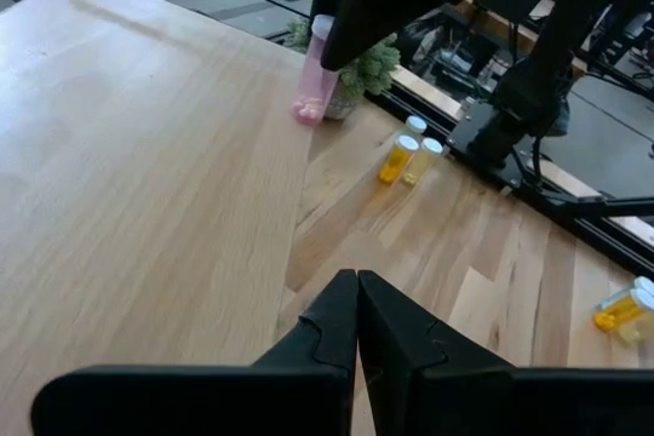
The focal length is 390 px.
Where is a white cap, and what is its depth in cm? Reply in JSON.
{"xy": [414, 122], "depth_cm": 50.5}
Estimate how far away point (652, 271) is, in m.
0.555
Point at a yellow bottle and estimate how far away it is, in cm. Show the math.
Position in the image: (406, 145)
Endpoints: (386, 183), (409, 137)
Span in pixels = √((409 − 386)² + (183 − 137)²) = 51 px
Actual span ≈ 6.5 cm
Depth = focal length × actual span ÷ span in pixels = 390 × 6.5 ÷ 51 = 49.7 cm
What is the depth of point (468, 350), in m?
0.062
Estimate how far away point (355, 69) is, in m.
0.473
